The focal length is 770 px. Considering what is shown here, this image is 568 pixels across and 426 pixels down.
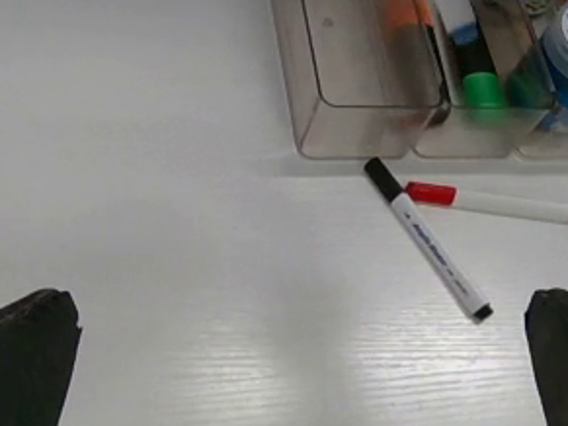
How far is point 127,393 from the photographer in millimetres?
398

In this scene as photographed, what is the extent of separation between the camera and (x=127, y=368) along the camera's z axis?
1.324ft

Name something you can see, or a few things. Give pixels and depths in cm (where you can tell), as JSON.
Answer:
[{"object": "black-capped pen", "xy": [426, 239], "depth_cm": 47.3}, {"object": "clear four-compartment tray", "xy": [334, 112]}]

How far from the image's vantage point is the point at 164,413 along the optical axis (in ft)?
1.30

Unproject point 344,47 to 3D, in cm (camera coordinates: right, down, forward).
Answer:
(4.3, -11.6, 53.7)

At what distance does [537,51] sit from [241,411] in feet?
0.99

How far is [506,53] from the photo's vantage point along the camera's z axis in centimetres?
54.2

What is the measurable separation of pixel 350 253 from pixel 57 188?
17.4 cm

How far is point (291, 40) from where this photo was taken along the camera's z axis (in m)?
0.49

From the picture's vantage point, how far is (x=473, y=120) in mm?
472

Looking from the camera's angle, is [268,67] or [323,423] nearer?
[323,423]

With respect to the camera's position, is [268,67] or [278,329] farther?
[268,67]

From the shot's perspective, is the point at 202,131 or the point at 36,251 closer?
the point at 36,251

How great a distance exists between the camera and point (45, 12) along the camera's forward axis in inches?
19.64

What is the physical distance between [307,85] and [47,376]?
13.54 inches

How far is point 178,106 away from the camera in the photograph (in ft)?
1.59

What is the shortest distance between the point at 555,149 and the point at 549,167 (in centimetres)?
1.4

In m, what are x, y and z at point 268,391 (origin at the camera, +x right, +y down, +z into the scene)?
(-0.008, 0.096, 0.413)
